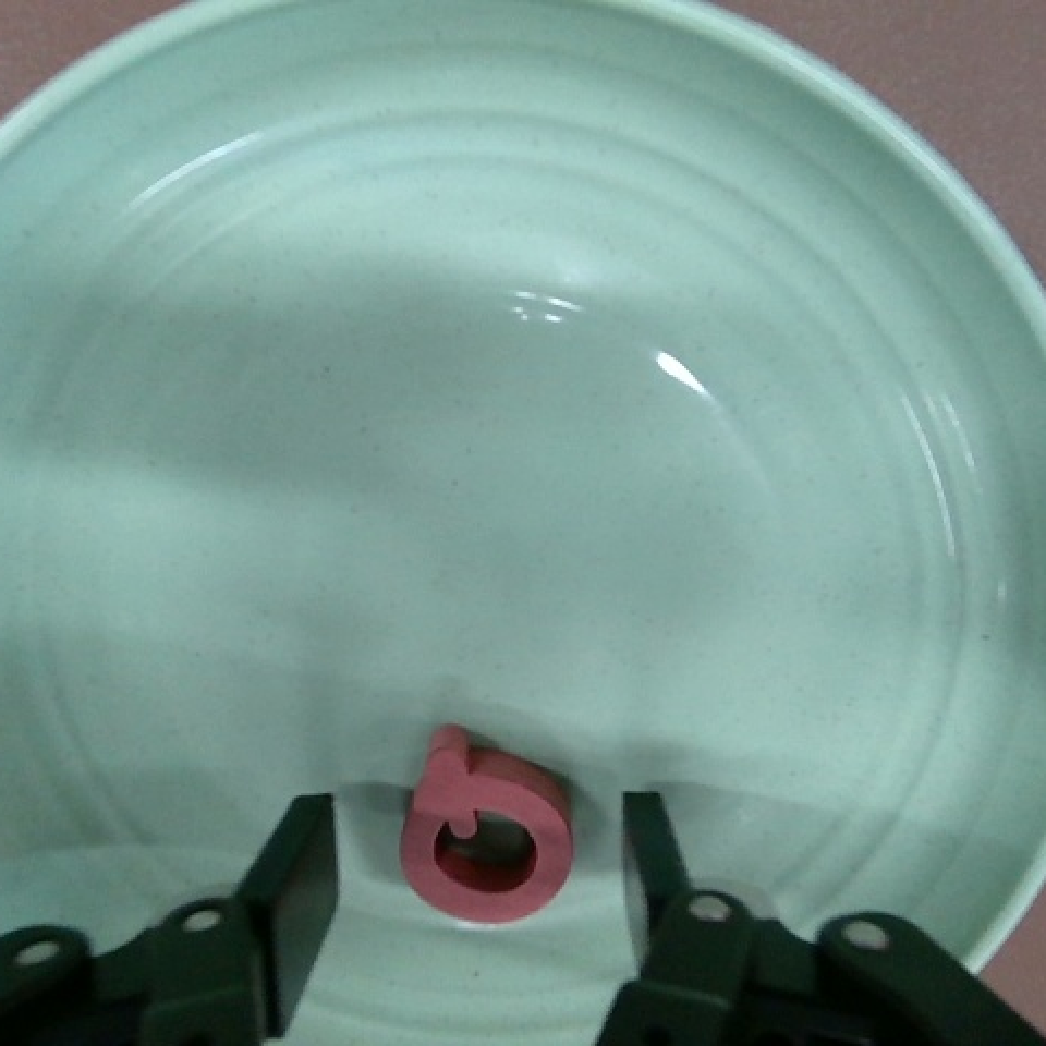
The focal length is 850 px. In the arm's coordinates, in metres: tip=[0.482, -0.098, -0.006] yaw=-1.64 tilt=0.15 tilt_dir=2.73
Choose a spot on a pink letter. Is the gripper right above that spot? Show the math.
Pink letter: pixel (484, 824)
Going straight down, the gripper lands at: (477, 833)
Offset right in the picture ≈ 0.003 m
Offset up in the picture ≈ 0.006 m
Picture right, in the arm's axes = (cos(yaw), sin(yaw)) = (cos(-1.64), sin(-1.64)) = (-0.069, -0.998)
Picture up, in the arm's axes = (-sin(yaw), cos(yaw)) = (0.998, -0.069)
Move = offset right * picture right + offset up * picture up = 0.003 * (-0.069, -0.998) + 0.006 * (0.998, -0.069) = (0.006, -0.003) m
New position = tip + move = (0.482, -0.098) + (0.006, -0.003) = (0.488, -0.101) m
Distance to move = sqrt(0.006^2 + (-0.003)^2) = 0.007 m
Lined up (within 0.02 m)? 0.007 < 0.02, so yes
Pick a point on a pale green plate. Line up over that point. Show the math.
Pale green plate: pixel (484, 330)
Going straight down, the gripper lands at: (477, 833)
Offset right in the picture ≈ 0.004 m
Offset up in the picture ≈ 0.096 m
Picture right, in the arm's axes = (cos(yaw), sin(yaw)) = (cos(-1.64), sin(-1.64)) = (-0.069, -0.998)
Picture up, in the arm's axes = (-sin(yaw), cos(yaw)) = (0.998, -0.069)
Move = offset right * picture right + offset up * picture up = 0.004 * (-0.069, -0.998) + 0.096 * (0.998, -0.069) = (0.096, -0.011) m
New position = tip + move = (0.482, -0.098) + (0.096, -0.011) = (0.578, -0.109) m
Distance to move = sqrt(0.096^2 + (-0.011)^2) = 0.097 m
Lined up before moving (within 0.02 m)? 0.097 >= 0.02, so no
